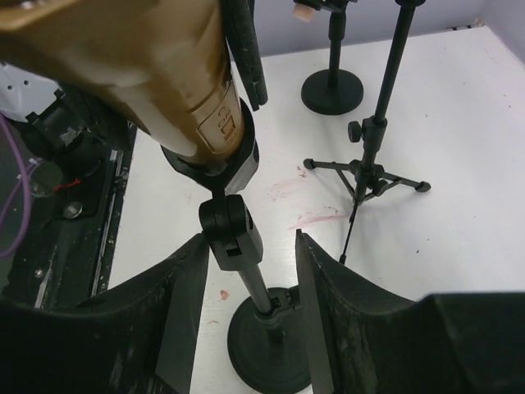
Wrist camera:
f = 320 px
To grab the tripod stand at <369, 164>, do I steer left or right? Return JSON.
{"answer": "right"}

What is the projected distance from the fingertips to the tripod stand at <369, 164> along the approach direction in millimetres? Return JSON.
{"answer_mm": 186}

